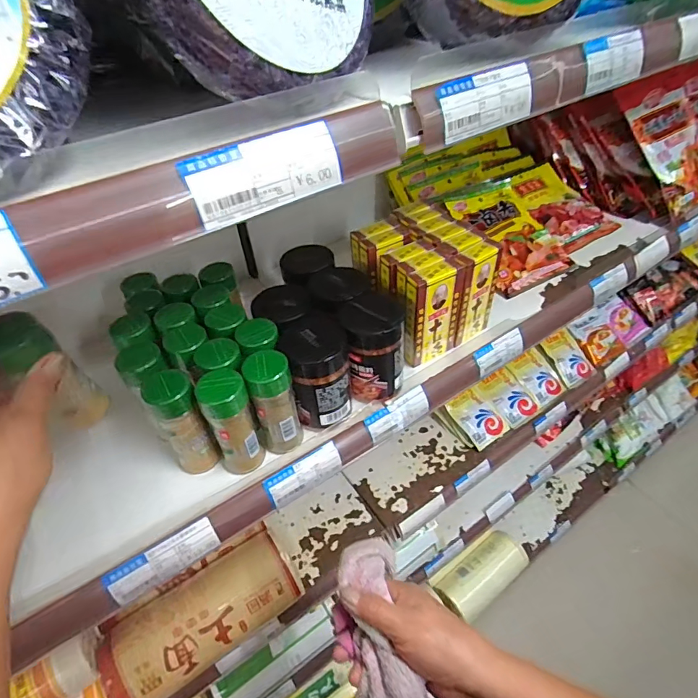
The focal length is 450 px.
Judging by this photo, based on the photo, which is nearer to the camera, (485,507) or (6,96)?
(6,96)

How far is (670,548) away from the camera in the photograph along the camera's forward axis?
4.982ft

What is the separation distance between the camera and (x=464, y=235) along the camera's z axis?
1.659 feet

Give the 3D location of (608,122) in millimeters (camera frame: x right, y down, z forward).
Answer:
(418, -364, 720)

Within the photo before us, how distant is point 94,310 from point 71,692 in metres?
0.433

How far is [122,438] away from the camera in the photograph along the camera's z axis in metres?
0.479

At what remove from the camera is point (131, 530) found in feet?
1.320

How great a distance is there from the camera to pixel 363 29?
0.292 meters

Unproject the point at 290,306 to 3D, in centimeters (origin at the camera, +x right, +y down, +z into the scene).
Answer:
(-6.0, -4.4, 46.2)

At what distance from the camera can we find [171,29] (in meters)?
0.213

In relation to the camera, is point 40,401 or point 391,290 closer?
point 40,401

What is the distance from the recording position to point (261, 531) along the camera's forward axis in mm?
634

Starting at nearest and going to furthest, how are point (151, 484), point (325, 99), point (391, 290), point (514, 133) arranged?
point (325, 99)
point (151, 484)
point (391, 290)
point (514, 133)

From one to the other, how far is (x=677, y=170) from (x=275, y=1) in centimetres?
73.6

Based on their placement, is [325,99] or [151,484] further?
[151,484]

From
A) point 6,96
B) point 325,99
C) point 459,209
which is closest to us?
point 6,96

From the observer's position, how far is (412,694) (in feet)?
1.169

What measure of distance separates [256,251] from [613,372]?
74.2 cm

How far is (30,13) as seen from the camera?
0.206 metres

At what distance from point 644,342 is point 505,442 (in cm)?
42.5

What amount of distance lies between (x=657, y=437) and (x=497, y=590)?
899mm

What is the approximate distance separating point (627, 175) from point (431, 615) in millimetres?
714

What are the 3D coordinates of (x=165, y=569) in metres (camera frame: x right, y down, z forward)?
(-0.161, 0.193, 0.392)
